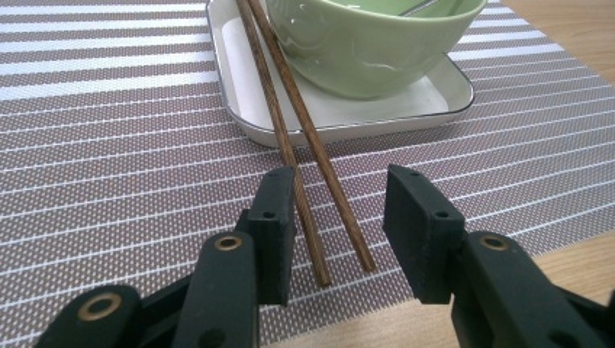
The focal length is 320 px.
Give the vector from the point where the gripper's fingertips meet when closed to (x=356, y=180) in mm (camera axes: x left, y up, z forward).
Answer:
(-15, 4, 52)

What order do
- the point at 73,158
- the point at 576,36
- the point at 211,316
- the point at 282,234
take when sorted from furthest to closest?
1. the point at 576,36
2. the point at 73,158
3. the point at 282,234
4. the point at 211,316

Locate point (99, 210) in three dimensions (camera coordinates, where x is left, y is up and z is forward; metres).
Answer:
(0.092, -0.016, 0.138)

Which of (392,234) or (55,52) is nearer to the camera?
(392,234)

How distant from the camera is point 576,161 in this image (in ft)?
0.64

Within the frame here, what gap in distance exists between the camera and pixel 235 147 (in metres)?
0.17

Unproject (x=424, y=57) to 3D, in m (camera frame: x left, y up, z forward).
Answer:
(-0.059, 0.059, 0.158)

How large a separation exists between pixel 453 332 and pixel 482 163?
0.10m

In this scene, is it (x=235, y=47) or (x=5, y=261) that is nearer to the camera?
(x=5, y=261)

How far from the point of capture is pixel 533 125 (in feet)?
0.70

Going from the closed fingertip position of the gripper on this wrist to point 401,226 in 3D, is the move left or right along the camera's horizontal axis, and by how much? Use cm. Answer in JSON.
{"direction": "right", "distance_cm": 1.8}

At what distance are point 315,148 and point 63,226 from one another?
11.2cm

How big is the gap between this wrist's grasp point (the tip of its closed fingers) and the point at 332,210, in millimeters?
40

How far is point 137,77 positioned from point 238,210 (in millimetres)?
114

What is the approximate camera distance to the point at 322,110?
0.19m

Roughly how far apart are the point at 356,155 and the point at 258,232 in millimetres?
110

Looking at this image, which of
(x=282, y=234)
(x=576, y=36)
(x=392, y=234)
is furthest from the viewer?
(x=576, y=36)

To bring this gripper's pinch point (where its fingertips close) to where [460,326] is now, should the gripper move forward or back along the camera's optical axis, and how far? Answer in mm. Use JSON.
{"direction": "back", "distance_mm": 44}

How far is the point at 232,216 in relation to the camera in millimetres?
144

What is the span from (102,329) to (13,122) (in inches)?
6.62

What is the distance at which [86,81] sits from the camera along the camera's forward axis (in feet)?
0.60

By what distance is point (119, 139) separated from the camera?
0.531 feet

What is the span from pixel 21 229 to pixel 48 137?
5.2 centimetres

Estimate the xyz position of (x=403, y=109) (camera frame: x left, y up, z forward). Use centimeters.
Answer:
(-6.1, 4.1, 20.0)

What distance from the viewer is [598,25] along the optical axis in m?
0.33

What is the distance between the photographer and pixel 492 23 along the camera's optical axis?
0.30 m

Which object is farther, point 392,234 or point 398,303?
point 398,303
